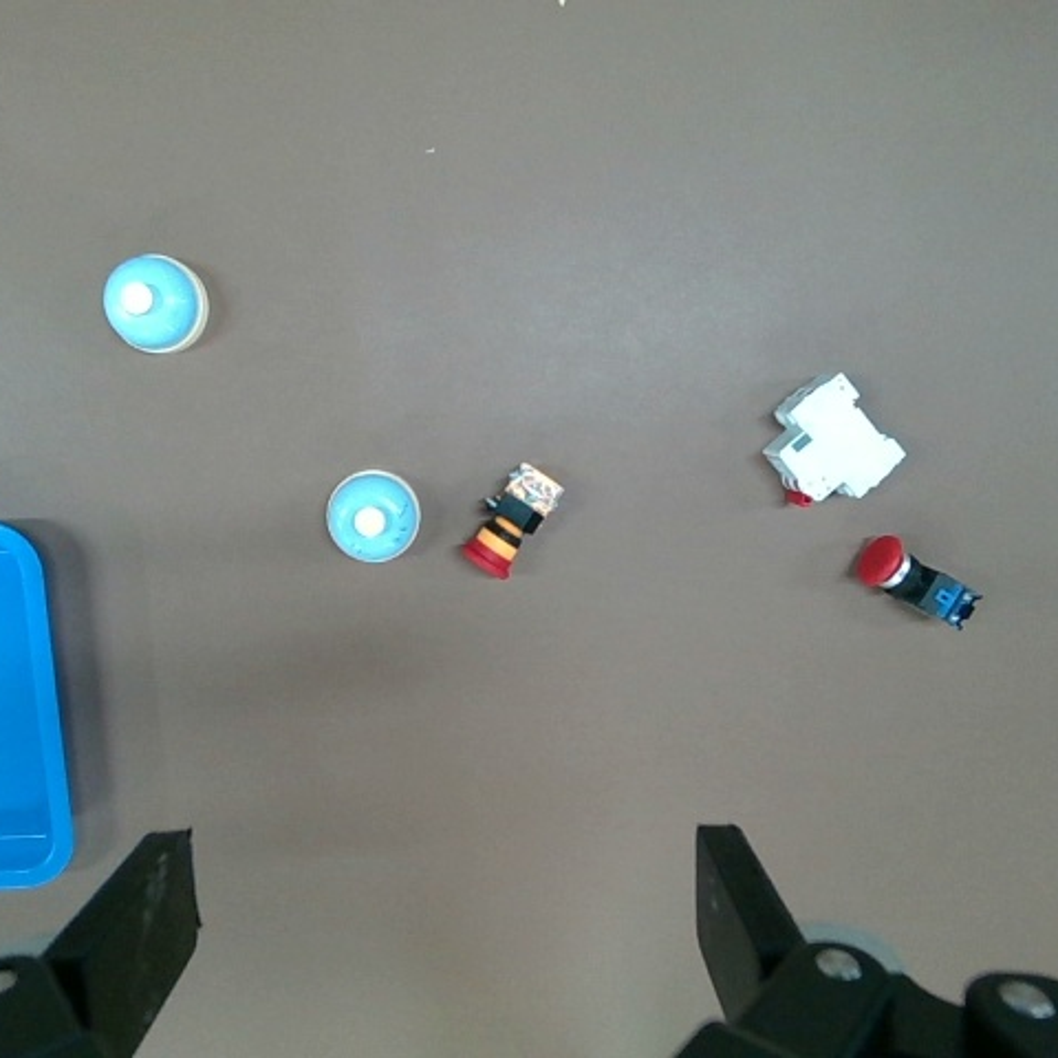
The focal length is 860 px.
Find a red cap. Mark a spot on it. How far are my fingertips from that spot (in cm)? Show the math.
Where the fingertips would meet: at (444, 842), depth ≈ 16.4 cm
Red cap: at (884, 552), depth ≈ 58.5 cm
Ahead = object depth − fingertip depth = 58.5 − 16.4 = 42.1 cm
Right of the fingertips ≈ 27.5 cm
Down from the fingertips ≈ -4.6 cm
Distance = √(ahead² + right² + down²) = √(42.1² + 27.5² + (-4.6)²) = 50.5 cm
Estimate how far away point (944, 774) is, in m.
0.639
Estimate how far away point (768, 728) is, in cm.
63.1
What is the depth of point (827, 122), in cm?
57.0
